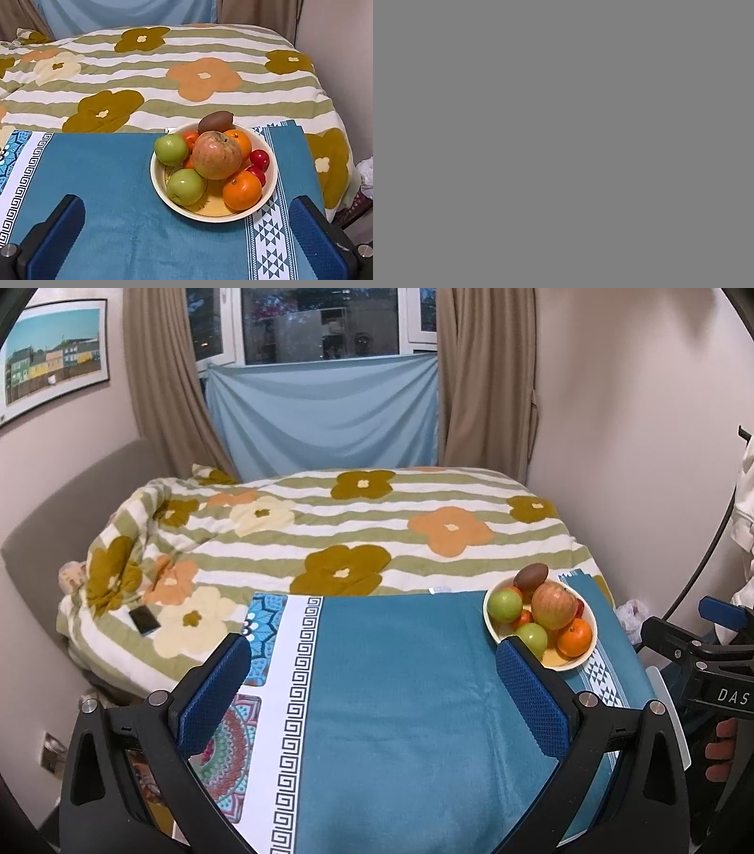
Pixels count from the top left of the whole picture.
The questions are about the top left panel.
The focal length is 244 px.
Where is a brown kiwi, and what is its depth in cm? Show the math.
Pixel: (215, 121)
Edges: (198, 123), (233, 120)
Size in pixels = √((233 - 198)² + (123 - 120)²) = 35 px
True size ≈ 5.9 cm
Depth = focal length · true size / size in pixels = 244 · 5.9 / 35 = 41.1 cm
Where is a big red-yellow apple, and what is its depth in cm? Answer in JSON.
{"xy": [217, 155], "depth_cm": 31.1}
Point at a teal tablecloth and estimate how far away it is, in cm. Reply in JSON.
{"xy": [145, 255], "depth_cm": 30.5}
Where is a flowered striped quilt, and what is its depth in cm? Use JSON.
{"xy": [145, 72], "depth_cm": 96.0}
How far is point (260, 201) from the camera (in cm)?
32.3
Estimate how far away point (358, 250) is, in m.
0.064
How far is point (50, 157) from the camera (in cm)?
43.7
